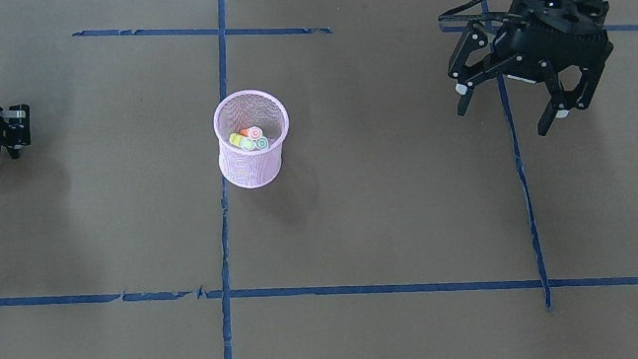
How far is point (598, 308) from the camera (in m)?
0.846
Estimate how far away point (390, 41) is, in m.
1.007
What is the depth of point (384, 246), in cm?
87.4
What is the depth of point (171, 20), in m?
1.004
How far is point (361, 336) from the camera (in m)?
0.817
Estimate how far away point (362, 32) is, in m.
1.009
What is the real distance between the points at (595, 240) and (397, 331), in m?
0.296
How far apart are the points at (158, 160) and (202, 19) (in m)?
0.243
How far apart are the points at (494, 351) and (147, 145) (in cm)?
51.5
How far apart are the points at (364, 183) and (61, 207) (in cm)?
39.5
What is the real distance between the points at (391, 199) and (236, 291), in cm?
23.9
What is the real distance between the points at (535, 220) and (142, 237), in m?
0.510
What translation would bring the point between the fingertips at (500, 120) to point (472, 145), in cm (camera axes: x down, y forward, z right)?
1.1, 16.8, 1.8
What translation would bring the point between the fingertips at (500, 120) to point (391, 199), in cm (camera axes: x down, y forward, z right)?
8.6, 12.8, -10.0
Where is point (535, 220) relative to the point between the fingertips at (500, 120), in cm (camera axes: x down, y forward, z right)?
11.4, 12.4, 8.8
